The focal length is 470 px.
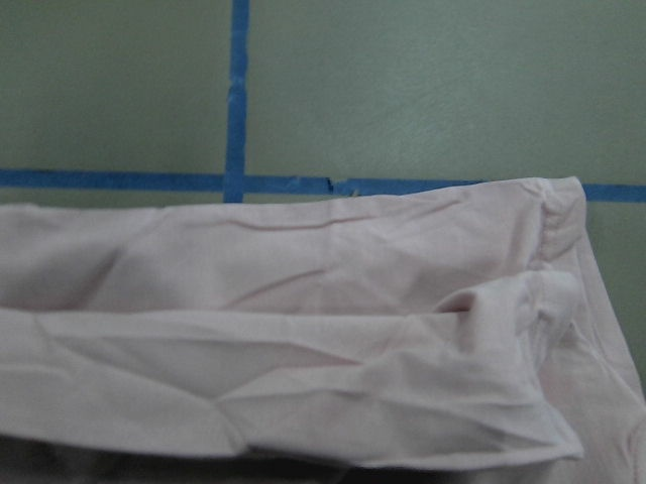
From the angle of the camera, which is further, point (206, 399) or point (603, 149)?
point (603, 149)

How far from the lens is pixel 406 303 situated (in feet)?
0.720

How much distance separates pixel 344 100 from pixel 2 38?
18.8 cm

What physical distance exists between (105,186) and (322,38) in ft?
0.471

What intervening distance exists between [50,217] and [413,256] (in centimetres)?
17.0

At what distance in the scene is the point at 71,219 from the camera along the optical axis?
0.709 ft

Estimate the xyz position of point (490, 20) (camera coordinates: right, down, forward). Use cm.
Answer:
(9.9, -13.2, 27.9)

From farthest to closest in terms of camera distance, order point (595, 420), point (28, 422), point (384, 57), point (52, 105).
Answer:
point (384, 57) → point (52, 105) → point (595, 420) → point (28, 422)

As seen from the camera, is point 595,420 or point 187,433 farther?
point 595,420

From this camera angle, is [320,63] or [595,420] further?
[320,63]

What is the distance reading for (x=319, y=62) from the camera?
0.858 feet

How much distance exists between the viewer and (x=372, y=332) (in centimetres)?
20.4

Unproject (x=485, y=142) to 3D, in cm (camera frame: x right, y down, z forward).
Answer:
(8.7, -5.3, 25.2)

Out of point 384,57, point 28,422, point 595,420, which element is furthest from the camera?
point 384,57

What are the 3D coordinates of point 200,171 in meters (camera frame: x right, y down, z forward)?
(-0.062, -0.034, 0.235)

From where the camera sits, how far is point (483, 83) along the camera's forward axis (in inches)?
10.42

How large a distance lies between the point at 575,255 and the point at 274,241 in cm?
15.0

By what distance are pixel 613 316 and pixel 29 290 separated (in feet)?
0.888

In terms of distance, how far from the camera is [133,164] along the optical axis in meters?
0.233

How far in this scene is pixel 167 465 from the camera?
189 millimetres

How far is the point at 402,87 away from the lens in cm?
26.0

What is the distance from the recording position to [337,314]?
8.45 inches

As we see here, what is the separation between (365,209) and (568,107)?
13.6cm
